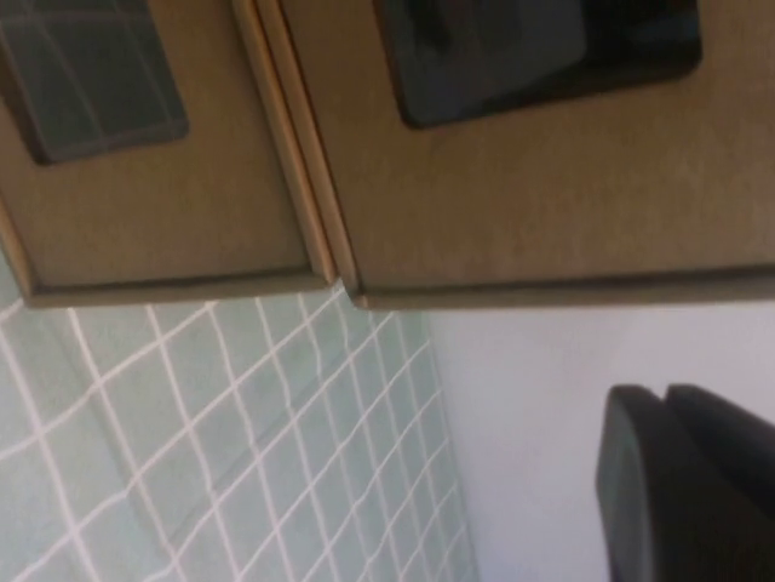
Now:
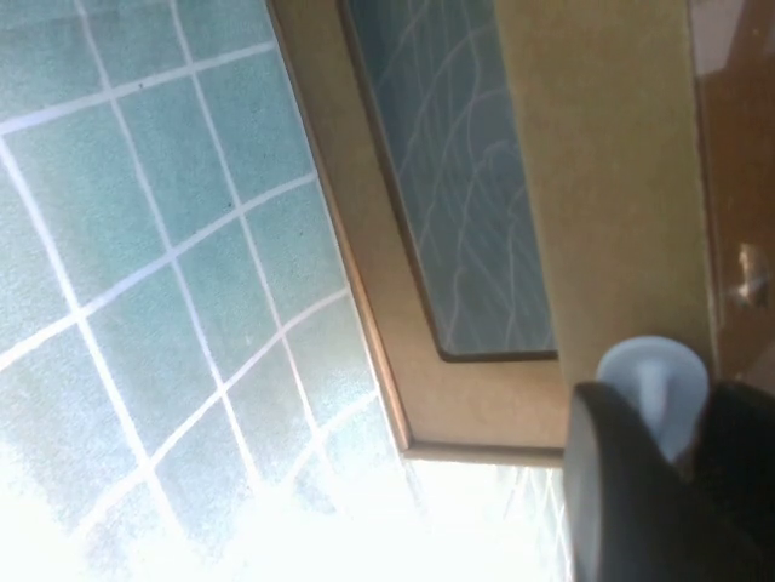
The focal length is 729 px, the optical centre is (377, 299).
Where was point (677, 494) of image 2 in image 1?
on the gripper
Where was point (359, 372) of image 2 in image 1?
out of view
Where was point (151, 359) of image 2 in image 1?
out of view
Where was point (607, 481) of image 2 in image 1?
on the gripper
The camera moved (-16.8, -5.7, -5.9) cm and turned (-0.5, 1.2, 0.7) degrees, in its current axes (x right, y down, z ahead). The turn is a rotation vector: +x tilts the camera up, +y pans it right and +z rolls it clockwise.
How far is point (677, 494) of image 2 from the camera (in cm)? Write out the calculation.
Same point in image 1: it moves with the camera, so can't triangulate
Estimated depth ≈ 7.8 cm
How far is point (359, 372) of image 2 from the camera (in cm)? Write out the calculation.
Same point in image 1: out of view, so can't triangulate
Estimated depth ≈ 28.5 cm
